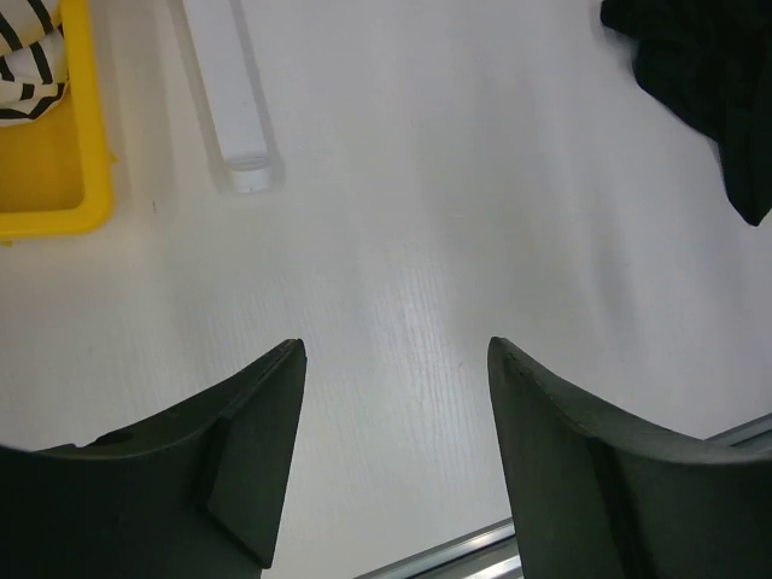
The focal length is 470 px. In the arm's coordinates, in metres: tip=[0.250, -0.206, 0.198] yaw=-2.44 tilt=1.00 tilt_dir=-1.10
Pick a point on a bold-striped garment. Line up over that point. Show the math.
Bold-striped garment: pixel (33, 59)
Spot straight below the gripper: (311, 341)
Error right in the picture ≈ -0.157 m
Error up in the picture ≈ 0.154 m
Picture right, in the arm's axes = (cos(yaw), sin(yaw)) = (cos(-2.44), sin(-2.44)) = (-0.764, -0.645)
Picture up, in the arm's axes = (-sin(yaw), cos(yaw)) = (0.645, -0.764)
Move = error right × picture right + error up × picture up = -0.157 × (-0.764, -0.645) + 0.154 × (0.645, -0.764) = (0.219, -0.016) m
Target = tip + move = (0.250, -0.206) + (0.219, -0.016) = (0.469, -0.222) m
Distance to move = √(0.219² + (-0.016)²) = 0.220 m
Lined up to begin with (within 0.02 m)? 0.220 ≥ 0.02, so no
